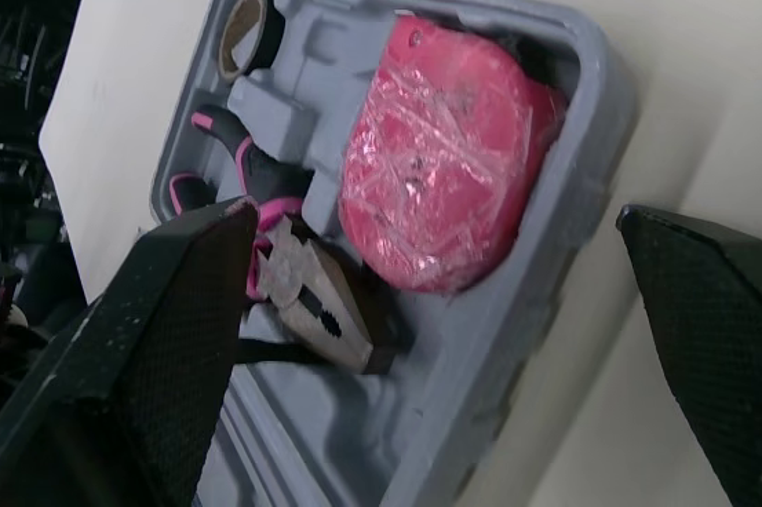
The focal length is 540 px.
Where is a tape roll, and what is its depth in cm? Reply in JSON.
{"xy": [243, 25], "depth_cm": 23.0}
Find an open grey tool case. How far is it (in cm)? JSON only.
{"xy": [595, 86], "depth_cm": 9.5}
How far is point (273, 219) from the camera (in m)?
0.172
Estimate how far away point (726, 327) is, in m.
0.070
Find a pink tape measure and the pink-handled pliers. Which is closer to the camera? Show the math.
Pink tape measure: at (441, 164), depth ≈ 11.6 cm
Pink-handled pliers: at (310, 292), depth ≈ 14.9 cm
Depths: 11.6 < 14.9
Closer to the camera: pink tape measure
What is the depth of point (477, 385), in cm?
10.5
